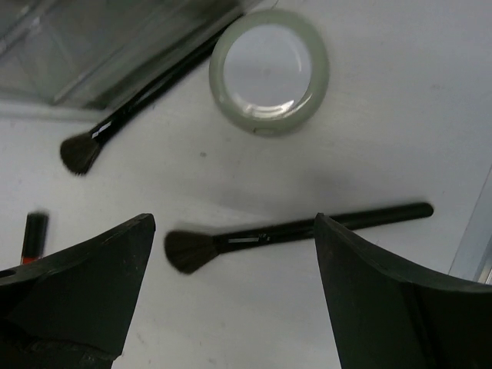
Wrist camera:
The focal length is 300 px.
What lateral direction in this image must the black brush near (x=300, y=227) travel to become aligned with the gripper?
left

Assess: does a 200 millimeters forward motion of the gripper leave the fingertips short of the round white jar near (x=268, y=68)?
No.

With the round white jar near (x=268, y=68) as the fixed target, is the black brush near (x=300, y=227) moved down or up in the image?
up

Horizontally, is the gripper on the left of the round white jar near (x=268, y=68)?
Yes.

